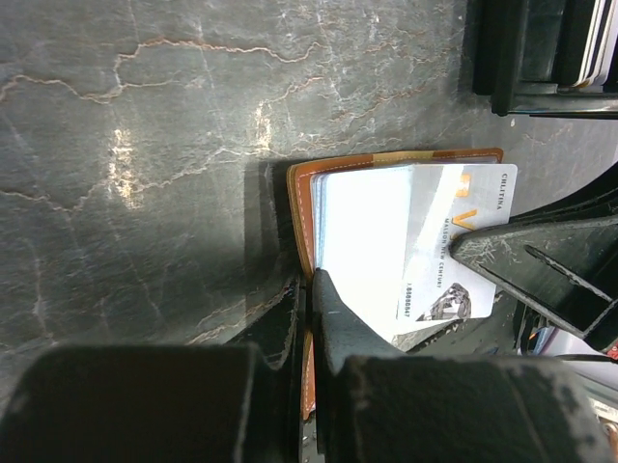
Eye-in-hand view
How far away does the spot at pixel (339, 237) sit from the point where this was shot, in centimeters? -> Roughly 15.3 centimeters from the viewpoint.
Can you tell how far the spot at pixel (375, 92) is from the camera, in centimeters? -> 16.4 centimeters, roughly.
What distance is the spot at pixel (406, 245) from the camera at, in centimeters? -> Roughly 18.2 centimeters.
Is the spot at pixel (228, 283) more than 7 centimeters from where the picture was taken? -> yes
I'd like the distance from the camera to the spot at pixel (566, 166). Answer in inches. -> Somewhere near 16.3 inches.
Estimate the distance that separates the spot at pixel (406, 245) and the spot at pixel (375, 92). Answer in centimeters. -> ~7.2 centimeters
